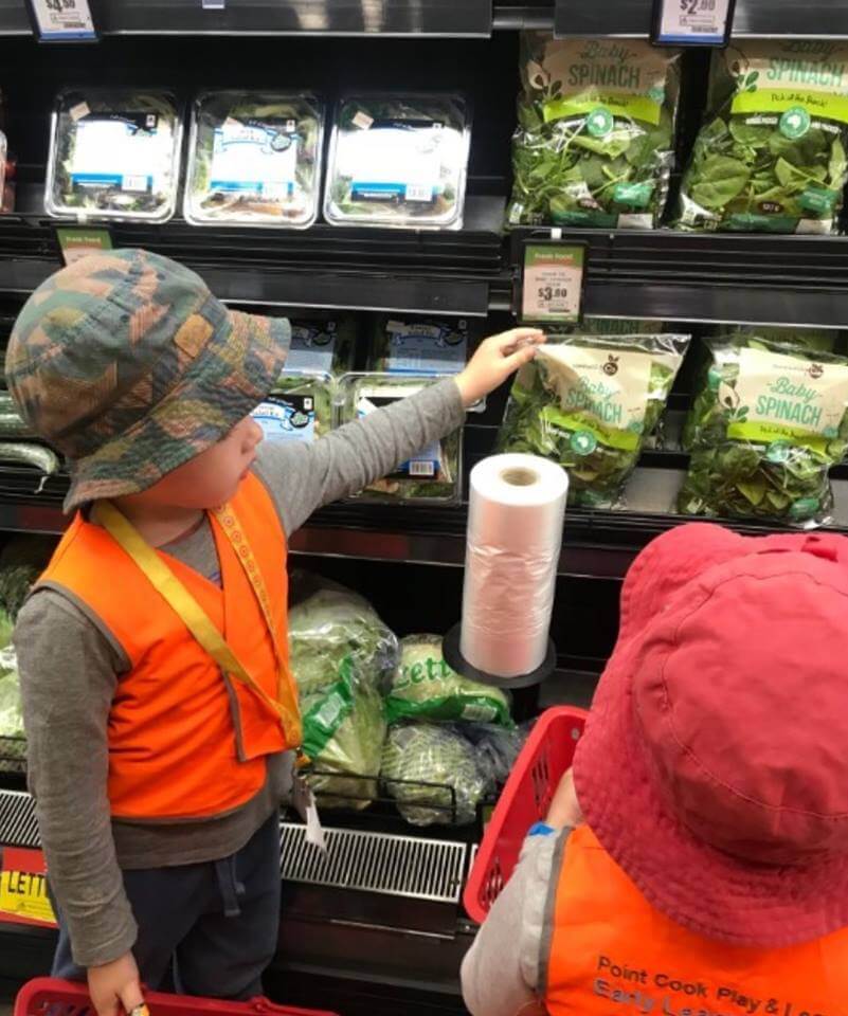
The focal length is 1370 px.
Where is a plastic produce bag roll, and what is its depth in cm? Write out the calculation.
Pixel: (510, 562)
Opposite edges: (500, 676), (521, 454)
Size in the image = √((521 - 500)² + (676 - 454)²) = 223 px
True size ≈ 23.9 cm
Distance from the camera = focal length · true size / size in the image = 1370 · 23.9 / 223 = 146.8 cm
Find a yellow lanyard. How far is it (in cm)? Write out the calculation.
Pixel: (200, 615)
Opposite edges: (109, 501), (302, 738)
Size in the image = √((302 - 109)² + (738 - 501)²) = 306 px
True size ≈ 29.6 cm
Distance from the camera = focal length · true size / size in the image = 1370 · 29.6 / 306 = 132.5 cm
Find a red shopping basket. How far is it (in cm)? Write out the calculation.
Pixel: (520, 803)
Opposite edges: (465, 905), (575, 706)
Size in the image = √((575 - 465)² + (905 - 706)²) = 227 px
True size ≈ 25.0 cm
Distance from the camera = focal length · true size / size in the image = 1370 · 25.0 / 227 = 150.9 cm
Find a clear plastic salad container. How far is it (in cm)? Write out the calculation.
Pixel: (398, 161)
Opposite edges: (324, 200), (470, 124)
Size in the image = √((470 - 324)² + (200 - 124)²) = 165 px
True size ≈ 19.1 cm
Distance from the camera = focal length · true size / size in the image = 1370 · 19.1 / 165 = 158.6 cm
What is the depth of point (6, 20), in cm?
145.4
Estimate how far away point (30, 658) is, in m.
1.269
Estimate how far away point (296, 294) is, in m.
1.540
